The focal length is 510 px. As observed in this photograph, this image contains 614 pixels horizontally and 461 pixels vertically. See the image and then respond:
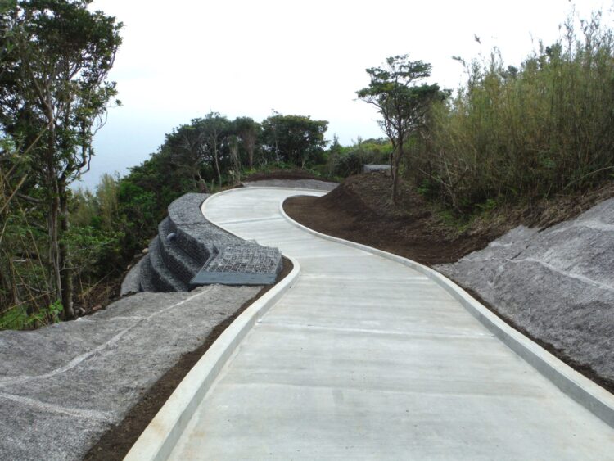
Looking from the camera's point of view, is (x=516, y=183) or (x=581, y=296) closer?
(x=581, y=296)

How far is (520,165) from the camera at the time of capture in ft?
31.7

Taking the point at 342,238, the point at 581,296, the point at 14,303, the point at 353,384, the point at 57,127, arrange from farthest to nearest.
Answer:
the point at 342,238
the point at 57,127
the point at 14,303
the point at 581,296
the point at 353,384

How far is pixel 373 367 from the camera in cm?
460

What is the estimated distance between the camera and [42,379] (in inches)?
142

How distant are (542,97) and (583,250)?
13.7 feet

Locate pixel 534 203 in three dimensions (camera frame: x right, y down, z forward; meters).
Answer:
(4.06, -0.48, 9.02)

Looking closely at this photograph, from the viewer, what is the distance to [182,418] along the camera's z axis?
3336 mm

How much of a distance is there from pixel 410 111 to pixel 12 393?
43.8 ft

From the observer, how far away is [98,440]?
117 inches

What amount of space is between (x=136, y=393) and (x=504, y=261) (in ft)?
19.6

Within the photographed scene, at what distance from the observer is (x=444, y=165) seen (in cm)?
1346

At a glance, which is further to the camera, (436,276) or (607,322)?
(436,276)

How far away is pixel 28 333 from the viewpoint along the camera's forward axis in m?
4.64

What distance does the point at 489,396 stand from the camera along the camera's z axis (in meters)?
3.99

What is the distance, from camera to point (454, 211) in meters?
12.5

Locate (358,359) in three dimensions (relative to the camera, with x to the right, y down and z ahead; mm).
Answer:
(484, 1223, 4789)

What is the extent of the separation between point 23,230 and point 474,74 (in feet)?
35.2

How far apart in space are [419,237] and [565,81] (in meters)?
4.92

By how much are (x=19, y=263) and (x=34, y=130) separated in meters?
2.40

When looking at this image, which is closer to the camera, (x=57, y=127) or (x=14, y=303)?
(x=14, y=303)

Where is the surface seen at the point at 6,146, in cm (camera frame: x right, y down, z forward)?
(-397, -110, 668)

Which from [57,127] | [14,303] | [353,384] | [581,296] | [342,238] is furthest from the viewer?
[342,238]
